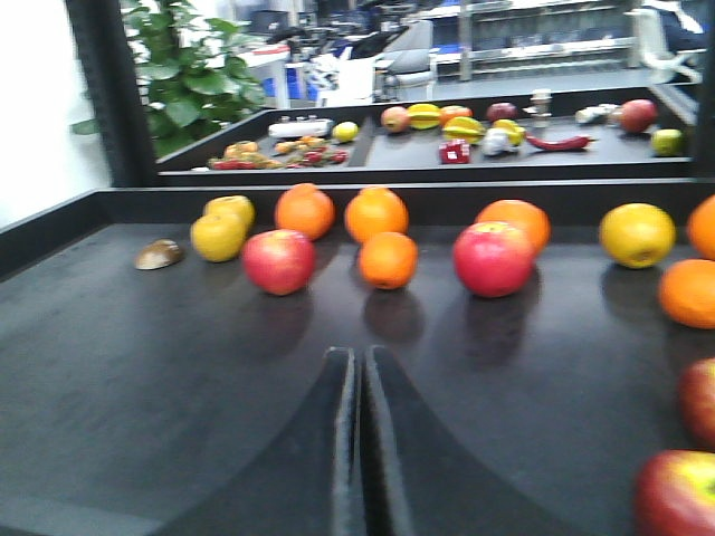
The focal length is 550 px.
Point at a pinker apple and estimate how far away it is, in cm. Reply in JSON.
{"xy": [696, 385], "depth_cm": 41.2}
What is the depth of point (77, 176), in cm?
265.1
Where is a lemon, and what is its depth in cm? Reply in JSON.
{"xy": [637, 231], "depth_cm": 69.3}
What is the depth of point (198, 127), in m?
2.513
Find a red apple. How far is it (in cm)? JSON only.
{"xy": [493, 251], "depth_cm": 65.4}
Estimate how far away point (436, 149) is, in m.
1.405
